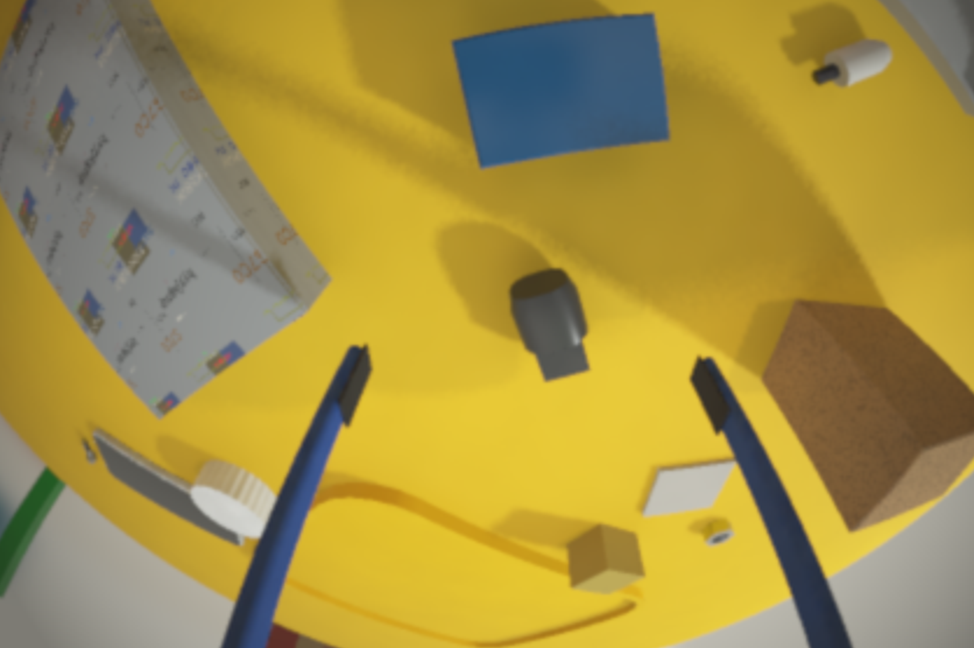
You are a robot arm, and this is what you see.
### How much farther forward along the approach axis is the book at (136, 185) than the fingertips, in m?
0.013 m

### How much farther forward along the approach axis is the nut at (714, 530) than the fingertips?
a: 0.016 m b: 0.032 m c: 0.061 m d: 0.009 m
b: 0.032 m

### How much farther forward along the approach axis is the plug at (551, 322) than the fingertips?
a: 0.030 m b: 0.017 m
b: 0.017 m

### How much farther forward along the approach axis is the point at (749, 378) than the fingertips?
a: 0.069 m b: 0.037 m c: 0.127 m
b: 0.037 m

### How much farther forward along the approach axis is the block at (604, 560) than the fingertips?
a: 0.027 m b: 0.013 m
b: 0.013 m

